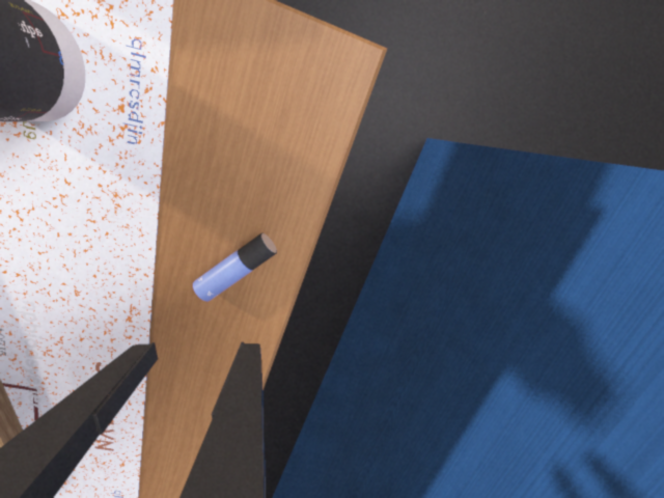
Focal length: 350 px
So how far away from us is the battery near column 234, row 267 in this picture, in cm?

About 18.9 cm.

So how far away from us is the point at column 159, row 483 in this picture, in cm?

About 26.3 cm.

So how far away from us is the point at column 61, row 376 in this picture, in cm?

About 22.6 cm.

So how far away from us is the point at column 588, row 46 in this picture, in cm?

About 75.2 cm.

